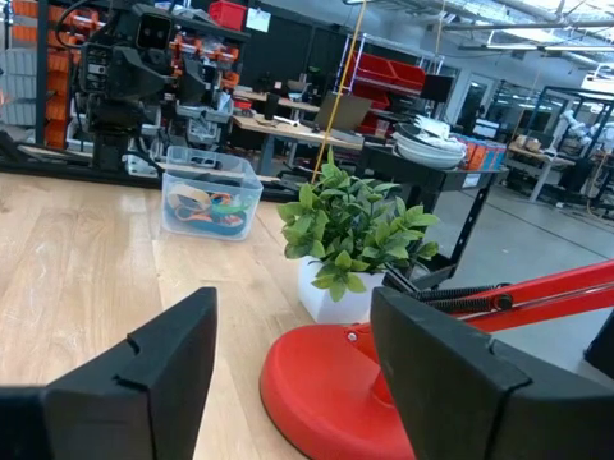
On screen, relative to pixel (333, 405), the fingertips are higher.
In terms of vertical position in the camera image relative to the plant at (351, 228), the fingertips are further down.
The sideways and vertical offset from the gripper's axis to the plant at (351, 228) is 8.1 cm to the right and 7.8 cm down.
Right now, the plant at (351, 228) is 29.6 cm from the gripper tips.
